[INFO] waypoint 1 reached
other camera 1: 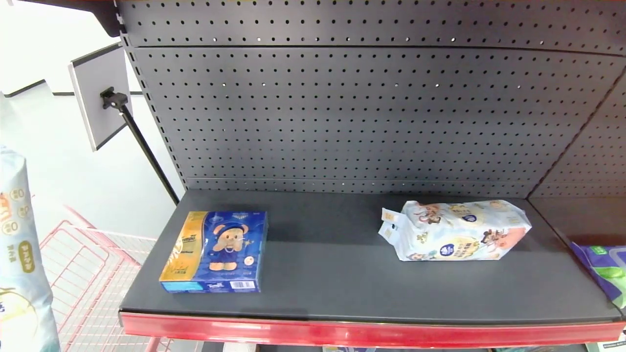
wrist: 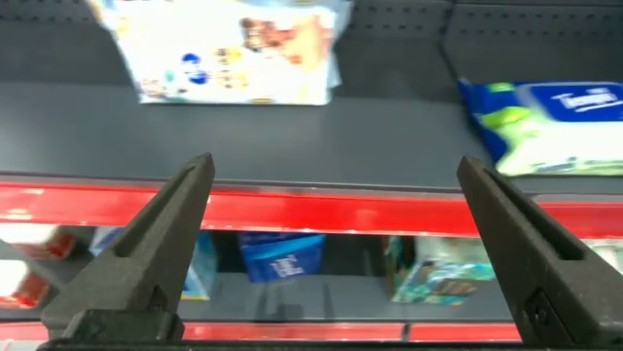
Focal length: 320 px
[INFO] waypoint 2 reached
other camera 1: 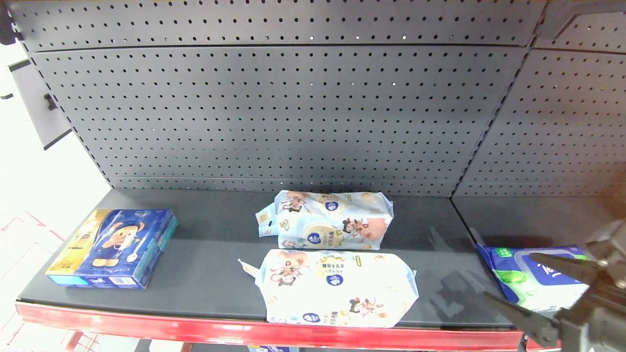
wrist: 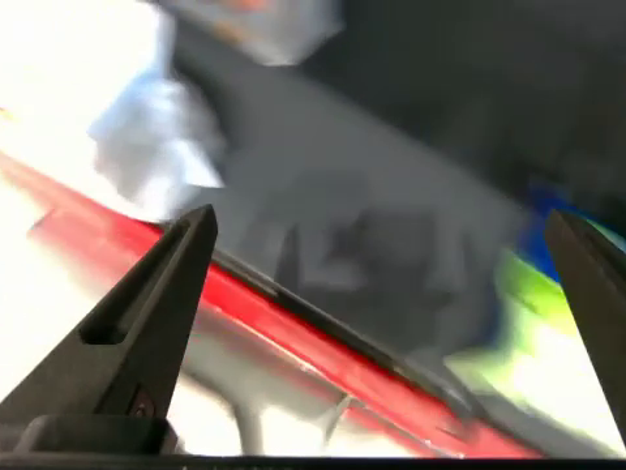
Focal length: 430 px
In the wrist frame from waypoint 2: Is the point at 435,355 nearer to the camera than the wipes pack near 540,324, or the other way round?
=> The wipes pack near 540,324
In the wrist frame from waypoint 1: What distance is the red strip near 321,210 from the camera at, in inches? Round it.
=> About 12 inches
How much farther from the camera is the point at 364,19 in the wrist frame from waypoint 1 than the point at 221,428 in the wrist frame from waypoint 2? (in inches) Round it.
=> 8 inches
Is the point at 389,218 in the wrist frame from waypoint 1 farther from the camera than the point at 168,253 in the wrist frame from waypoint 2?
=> Yes
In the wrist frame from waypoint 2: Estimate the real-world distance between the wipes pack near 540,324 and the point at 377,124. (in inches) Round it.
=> About 7 inches
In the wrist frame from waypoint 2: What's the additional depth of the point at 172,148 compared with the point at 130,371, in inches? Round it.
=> About 6 inches
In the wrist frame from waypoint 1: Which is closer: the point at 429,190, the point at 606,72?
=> The point at 429,190
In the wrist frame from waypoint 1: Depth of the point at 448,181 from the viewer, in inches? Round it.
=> About 12 inches
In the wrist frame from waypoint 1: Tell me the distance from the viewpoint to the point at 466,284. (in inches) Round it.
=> About 22 inches
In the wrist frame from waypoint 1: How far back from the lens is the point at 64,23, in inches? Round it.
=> About 19 inches
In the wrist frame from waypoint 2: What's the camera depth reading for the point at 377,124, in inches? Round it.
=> About 12 inches
